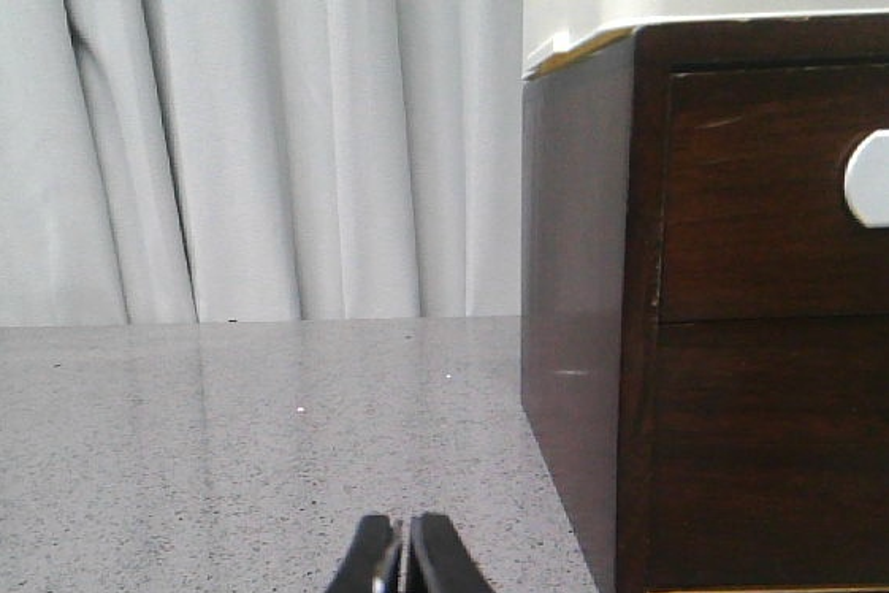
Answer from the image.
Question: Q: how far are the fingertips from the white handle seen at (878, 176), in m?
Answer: 0.215 meters.

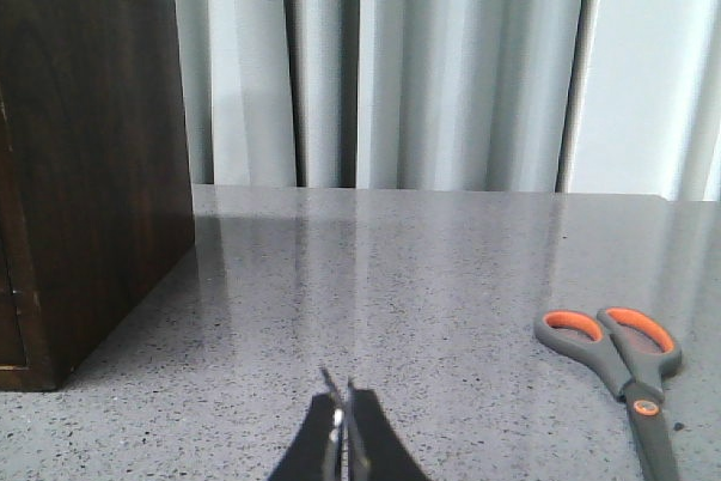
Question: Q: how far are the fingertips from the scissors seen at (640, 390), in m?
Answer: 0.240 meters.

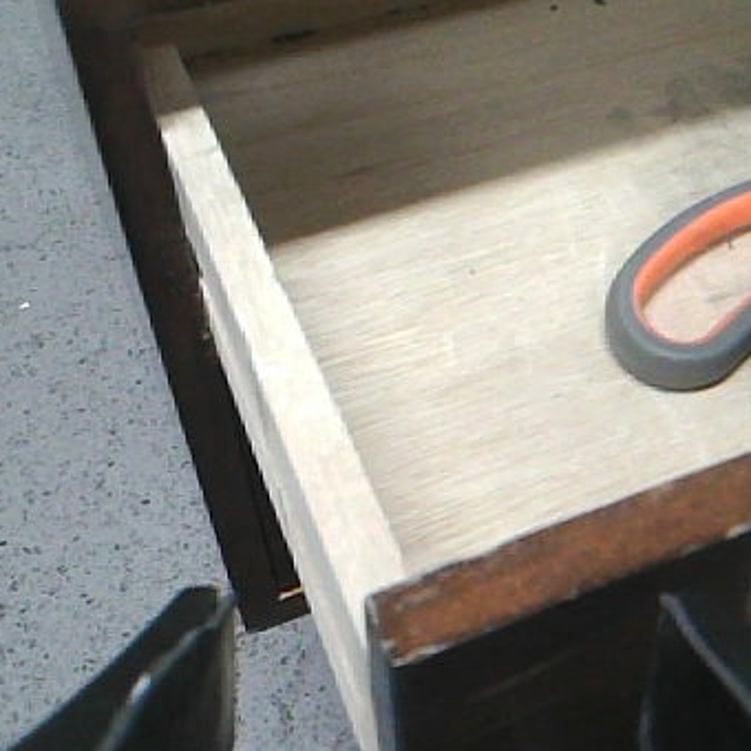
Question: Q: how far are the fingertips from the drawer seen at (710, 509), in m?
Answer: 0.033 meters.

